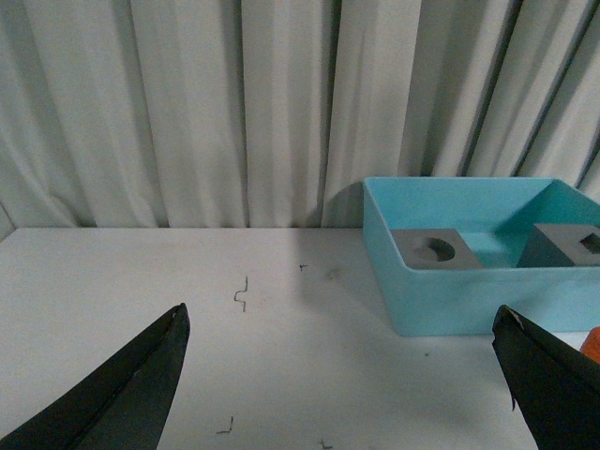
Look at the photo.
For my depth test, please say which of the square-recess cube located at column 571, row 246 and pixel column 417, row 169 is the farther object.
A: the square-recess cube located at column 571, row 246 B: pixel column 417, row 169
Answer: B
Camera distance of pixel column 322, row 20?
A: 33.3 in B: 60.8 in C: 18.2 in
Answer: C
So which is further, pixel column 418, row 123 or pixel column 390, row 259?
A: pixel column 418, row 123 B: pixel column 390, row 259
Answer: A
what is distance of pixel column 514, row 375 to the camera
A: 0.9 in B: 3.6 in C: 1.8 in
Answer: B
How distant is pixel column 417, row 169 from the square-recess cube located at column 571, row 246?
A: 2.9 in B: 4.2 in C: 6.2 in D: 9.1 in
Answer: D
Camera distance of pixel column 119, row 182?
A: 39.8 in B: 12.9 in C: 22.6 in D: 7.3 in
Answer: C
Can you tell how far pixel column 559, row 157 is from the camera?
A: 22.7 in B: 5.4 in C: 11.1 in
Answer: A
